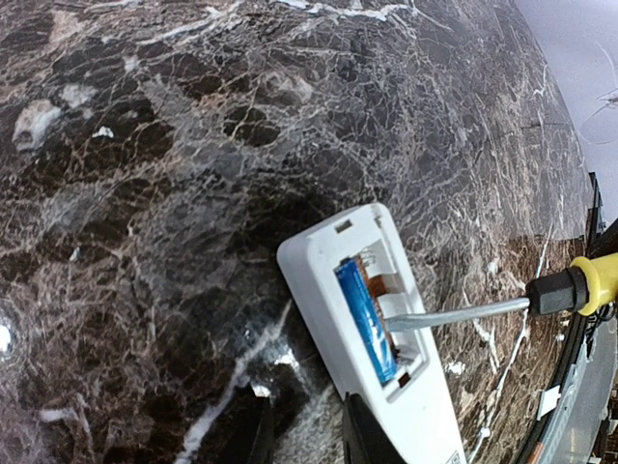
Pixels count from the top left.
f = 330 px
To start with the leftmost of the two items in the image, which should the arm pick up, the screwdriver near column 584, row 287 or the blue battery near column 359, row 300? The blue battery
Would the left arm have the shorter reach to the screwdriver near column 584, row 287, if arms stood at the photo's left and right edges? No
